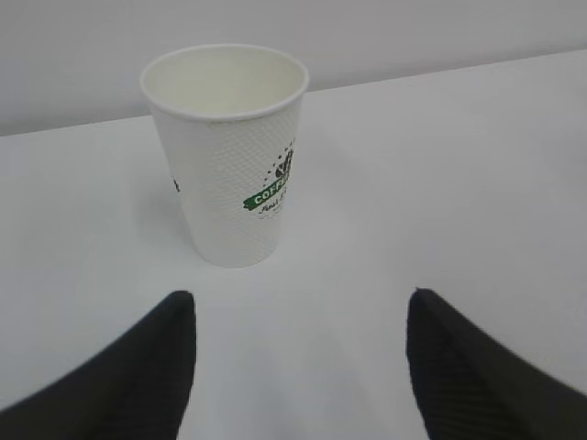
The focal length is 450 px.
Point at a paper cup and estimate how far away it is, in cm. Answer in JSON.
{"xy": [229, 156], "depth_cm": 21.9}
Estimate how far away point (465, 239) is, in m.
0.316
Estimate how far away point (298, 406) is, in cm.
22.0
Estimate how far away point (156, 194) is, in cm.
34.2
